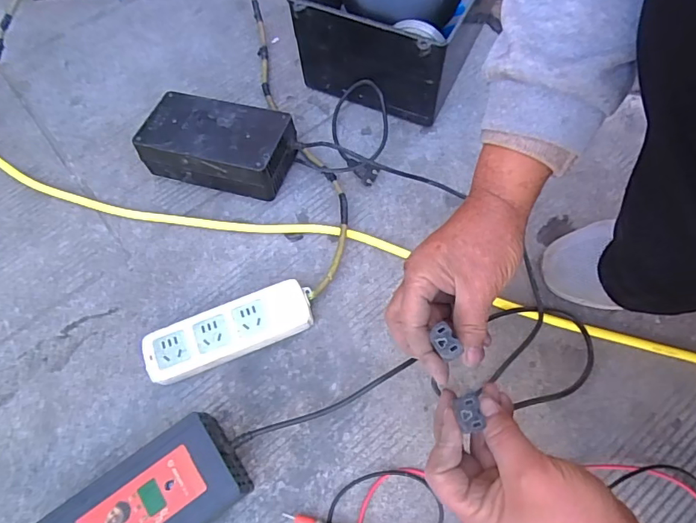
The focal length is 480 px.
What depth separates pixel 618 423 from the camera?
17.78 inches

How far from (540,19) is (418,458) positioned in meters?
0.372

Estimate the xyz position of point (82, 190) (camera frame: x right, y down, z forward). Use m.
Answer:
(-0.327, -0.087, 0.588)

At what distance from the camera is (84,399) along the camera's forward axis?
1.596 ft

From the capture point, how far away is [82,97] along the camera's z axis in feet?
2.129

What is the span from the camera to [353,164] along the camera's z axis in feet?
1.804

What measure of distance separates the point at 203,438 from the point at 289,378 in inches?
4.04

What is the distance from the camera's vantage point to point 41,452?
46.9 centimetres

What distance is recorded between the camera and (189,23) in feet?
2.315

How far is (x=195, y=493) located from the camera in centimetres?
39.5

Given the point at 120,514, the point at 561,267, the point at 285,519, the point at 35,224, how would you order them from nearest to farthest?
the point at 120,514, the point at 285,519, the point at 561,267, the point at 35,224

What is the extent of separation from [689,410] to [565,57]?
36.7 cm

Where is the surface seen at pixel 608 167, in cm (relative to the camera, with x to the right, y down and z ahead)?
(30.5, -11.0, 55.7)

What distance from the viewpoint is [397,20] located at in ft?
1.841

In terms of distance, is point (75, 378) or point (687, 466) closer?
point (687, 466)

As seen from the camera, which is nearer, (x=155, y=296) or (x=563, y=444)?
(x=563, y=444)

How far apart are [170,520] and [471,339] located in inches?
11.32

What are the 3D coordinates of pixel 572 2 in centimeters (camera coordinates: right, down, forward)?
(13.3, -15.3, 28.2)

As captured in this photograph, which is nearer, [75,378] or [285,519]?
[285,519]

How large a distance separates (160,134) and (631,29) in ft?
1.492

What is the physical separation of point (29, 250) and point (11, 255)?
21mm

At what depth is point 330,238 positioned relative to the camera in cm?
54.1

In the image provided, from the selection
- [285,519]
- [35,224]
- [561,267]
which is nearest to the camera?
[285,519]
